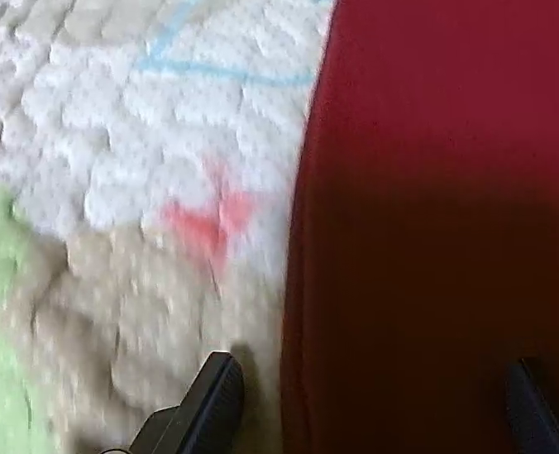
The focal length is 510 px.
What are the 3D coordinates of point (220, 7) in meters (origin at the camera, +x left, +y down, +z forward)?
(0.027, -0.091, 0.198)

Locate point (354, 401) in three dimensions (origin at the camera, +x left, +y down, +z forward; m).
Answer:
(-0.016, 0.040, 0.111)

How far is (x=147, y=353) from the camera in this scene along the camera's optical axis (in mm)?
129

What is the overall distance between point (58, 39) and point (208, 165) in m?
0.10

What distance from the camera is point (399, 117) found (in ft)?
0.49

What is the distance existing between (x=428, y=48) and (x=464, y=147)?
0.04m

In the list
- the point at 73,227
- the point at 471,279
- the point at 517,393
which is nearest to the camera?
the point at 517,393

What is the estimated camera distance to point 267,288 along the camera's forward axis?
139 millimetres

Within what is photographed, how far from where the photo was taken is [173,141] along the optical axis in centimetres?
16.4

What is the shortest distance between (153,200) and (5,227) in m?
0.05

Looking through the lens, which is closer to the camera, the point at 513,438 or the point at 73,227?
the point at 513,438

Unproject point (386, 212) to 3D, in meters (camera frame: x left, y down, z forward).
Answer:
(-0.029, -0.004, 0.135)

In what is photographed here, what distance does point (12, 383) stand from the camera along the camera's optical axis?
0.376ft

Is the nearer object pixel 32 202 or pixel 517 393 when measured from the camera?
pixel 517 393

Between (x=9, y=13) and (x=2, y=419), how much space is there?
0.580ft

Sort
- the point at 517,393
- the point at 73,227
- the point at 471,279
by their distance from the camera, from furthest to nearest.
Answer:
the point at 73,227
the point at 471,279
the point at 517,393

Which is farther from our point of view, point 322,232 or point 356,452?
point 322,232

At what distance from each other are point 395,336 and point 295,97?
93mm

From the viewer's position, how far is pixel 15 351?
4.68 inches

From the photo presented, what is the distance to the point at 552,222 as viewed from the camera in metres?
0.13

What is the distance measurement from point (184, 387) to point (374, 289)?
0.179 ft

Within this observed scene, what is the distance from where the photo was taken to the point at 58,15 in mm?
198

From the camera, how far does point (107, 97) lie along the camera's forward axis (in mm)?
176
